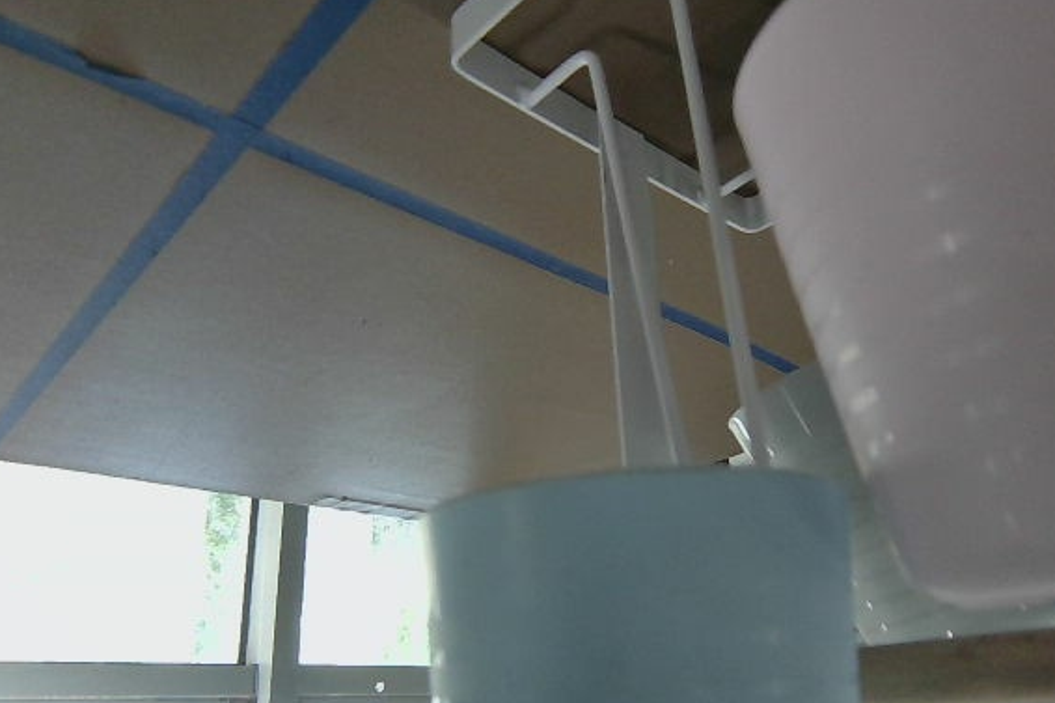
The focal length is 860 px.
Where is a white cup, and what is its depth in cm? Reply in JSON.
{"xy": [643, 668], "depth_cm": 9.2}
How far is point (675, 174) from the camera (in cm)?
28.1
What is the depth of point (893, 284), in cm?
10.8
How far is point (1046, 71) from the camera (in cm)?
9.4
